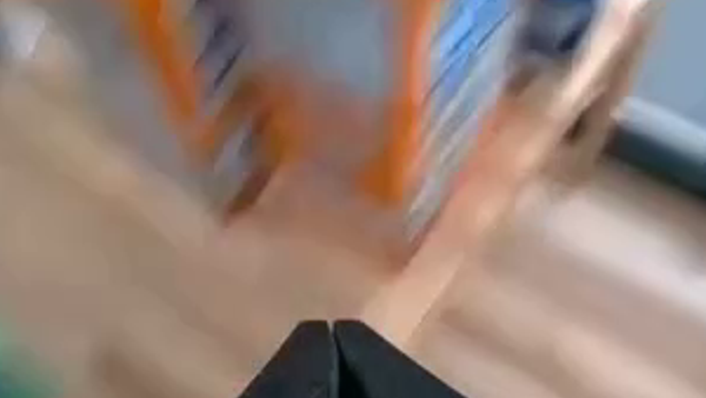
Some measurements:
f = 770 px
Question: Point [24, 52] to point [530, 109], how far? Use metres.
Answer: Best guess: 0.194 m.

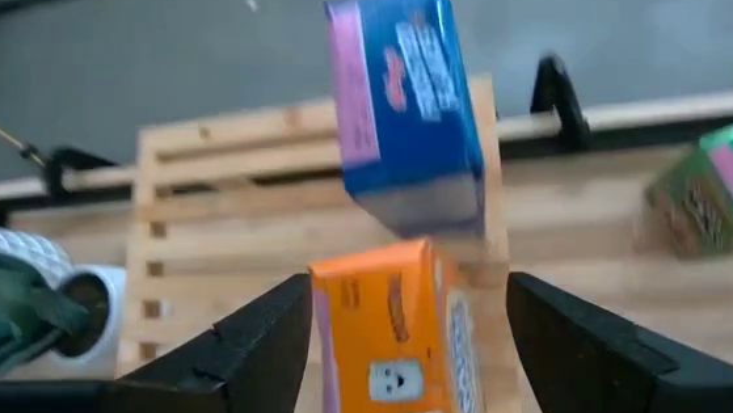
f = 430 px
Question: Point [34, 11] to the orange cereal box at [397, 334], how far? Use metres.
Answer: Best guess: 2.637 m.

